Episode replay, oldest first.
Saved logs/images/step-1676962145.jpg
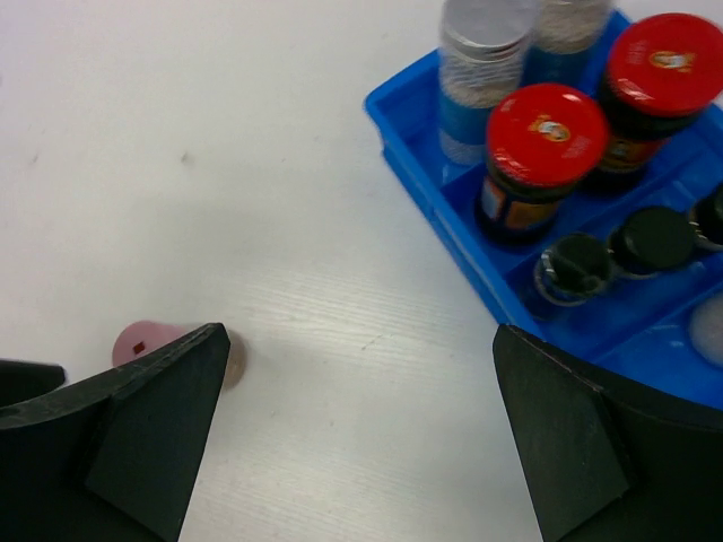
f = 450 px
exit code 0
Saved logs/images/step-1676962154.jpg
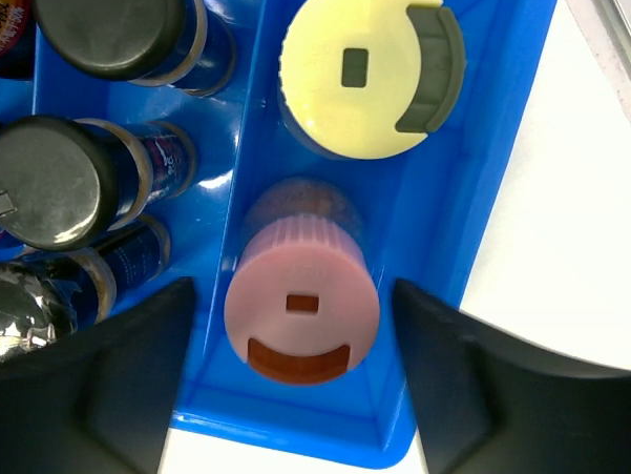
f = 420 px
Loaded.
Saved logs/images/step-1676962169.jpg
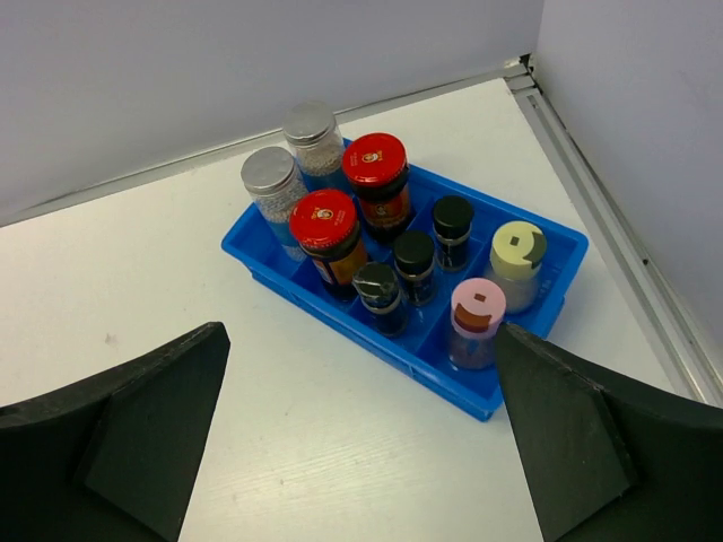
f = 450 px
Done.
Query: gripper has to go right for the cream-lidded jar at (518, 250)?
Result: Yes
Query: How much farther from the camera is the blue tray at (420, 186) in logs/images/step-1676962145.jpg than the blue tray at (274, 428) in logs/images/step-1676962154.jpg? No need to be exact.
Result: 16 centimetres
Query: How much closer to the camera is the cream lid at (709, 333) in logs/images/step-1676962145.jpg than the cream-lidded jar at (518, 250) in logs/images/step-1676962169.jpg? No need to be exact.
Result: 9 centimetres
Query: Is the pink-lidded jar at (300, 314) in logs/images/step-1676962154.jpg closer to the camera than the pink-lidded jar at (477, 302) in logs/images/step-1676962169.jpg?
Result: Yes
